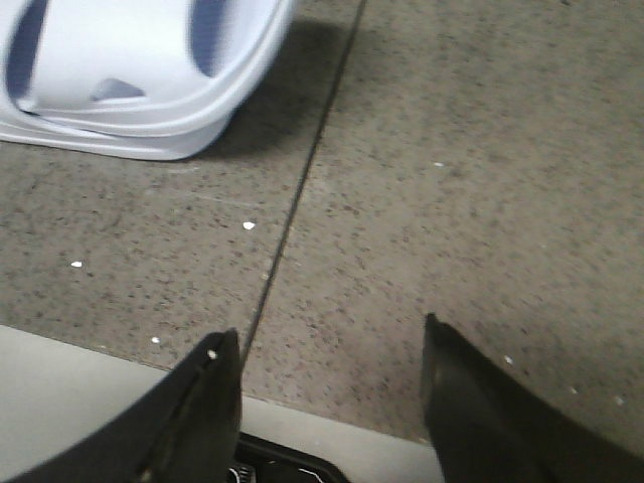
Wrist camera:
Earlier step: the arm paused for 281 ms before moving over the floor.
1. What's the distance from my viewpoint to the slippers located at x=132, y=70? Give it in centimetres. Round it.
The slippers located at x=132, y=70 sits about 24 cm away.
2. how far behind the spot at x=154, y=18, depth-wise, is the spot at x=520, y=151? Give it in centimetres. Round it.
4 cm, approximately.
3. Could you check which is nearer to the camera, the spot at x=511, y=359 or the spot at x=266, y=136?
The closer one is the spot at x=511, y=359.
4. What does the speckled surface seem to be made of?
It looks like stone or terrazzo-style tile.
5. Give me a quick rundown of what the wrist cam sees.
The camera is looking down at a speckled brown-grey surface with a dark straight seam running through it. A white item with dark blue areas is partly in view at the top left. Two dark gripper fingers show at the bottom, in front of a pale strip along the edge of the surface.
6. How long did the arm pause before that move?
It paused for 281 ms.
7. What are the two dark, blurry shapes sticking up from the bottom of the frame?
They look like the gripper's own fingers.
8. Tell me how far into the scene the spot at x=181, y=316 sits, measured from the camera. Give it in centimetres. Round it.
Somewhere near 27 cm.
